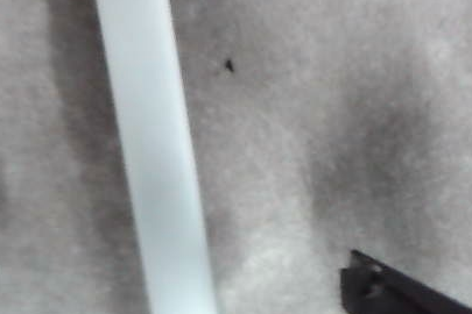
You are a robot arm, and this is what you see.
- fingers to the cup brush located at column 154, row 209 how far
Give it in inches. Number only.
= 1
